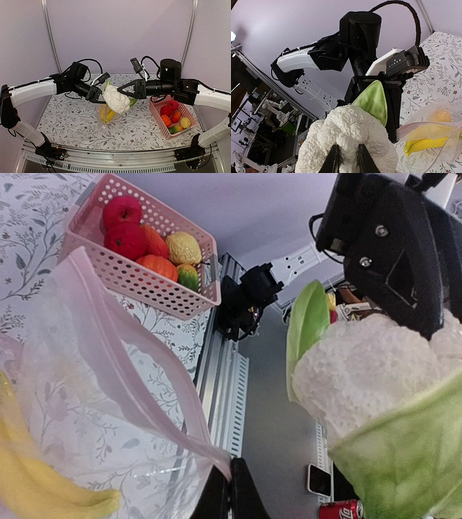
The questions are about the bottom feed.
Relative to the camera, the surface at [73, 246] sits at a depth of 274mm.
Relative to the camera, the surface at [316, 458] sits at a depth of 628mm.
Relative to the camera, the surface at [235, 256] sits at a depth of 745mm.
